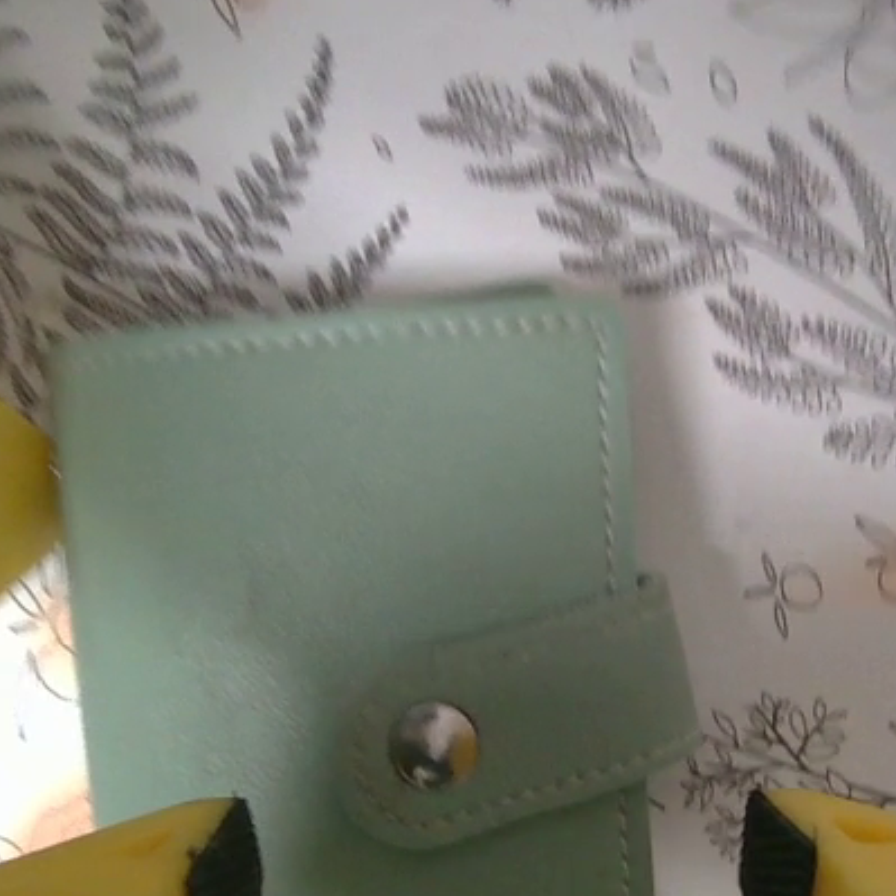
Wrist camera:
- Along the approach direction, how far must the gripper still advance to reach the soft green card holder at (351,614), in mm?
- 23mm more.
